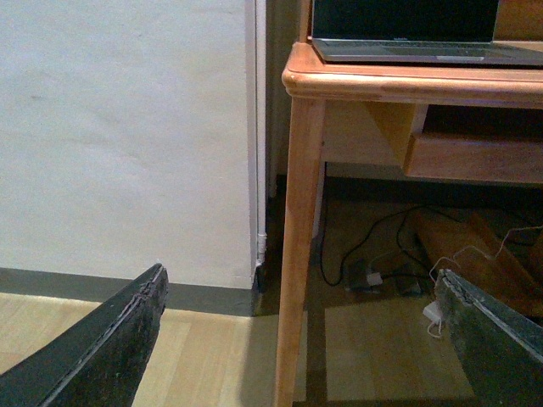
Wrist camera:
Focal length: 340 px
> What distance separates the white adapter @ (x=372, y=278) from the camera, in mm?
1104
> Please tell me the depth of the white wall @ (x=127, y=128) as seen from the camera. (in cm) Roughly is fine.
71
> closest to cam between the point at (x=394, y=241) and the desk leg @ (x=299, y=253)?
desk leg @ (x=299, y=253)
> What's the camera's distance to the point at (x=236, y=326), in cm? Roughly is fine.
96
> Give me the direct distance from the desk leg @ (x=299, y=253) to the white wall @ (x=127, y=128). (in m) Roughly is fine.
0.47
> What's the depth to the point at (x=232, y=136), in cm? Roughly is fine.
71
